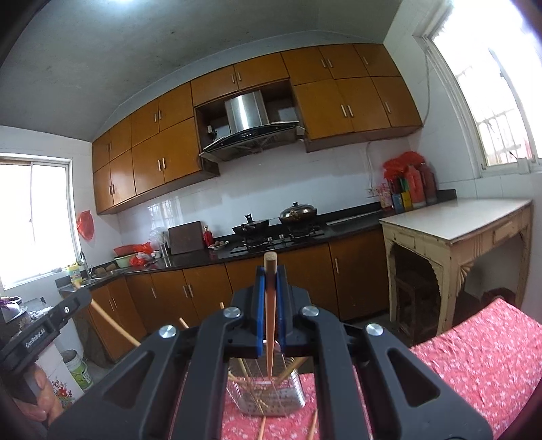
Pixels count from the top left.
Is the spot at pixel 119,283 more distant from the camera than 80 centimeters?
Yep.
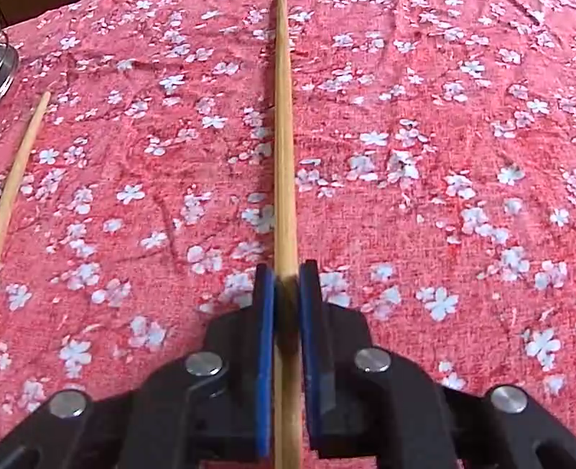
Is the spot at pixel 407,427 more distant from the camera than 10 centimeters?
Nope.
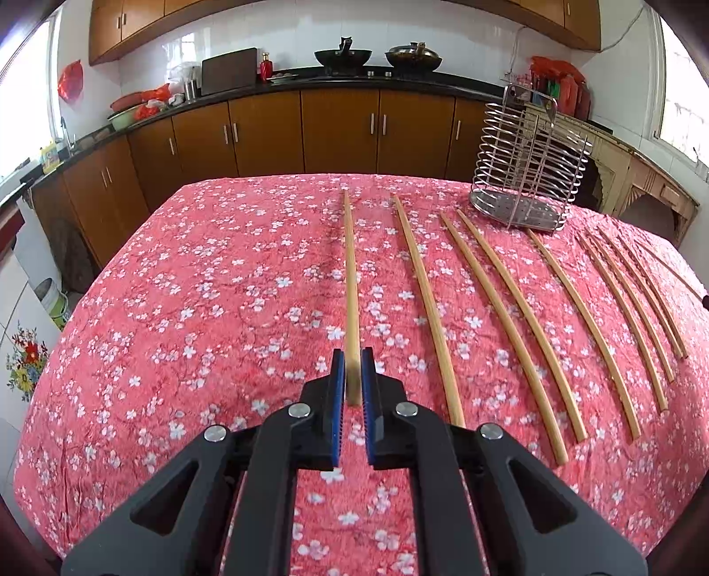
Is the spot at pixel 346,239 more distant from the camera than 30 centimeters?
Nope.
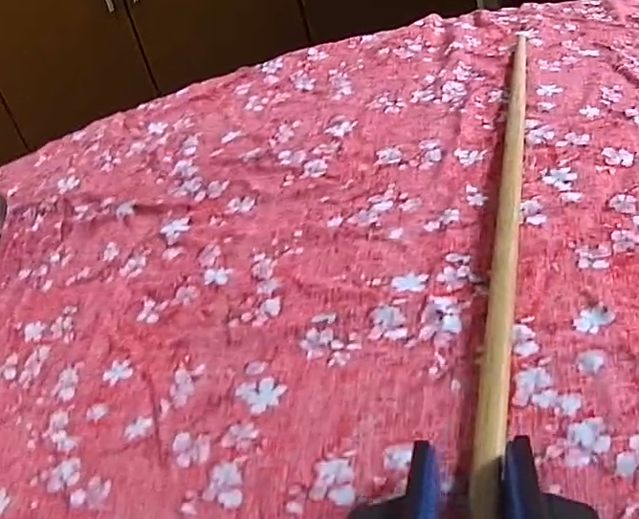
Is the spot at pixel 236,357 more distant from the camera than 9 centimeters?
Yep.
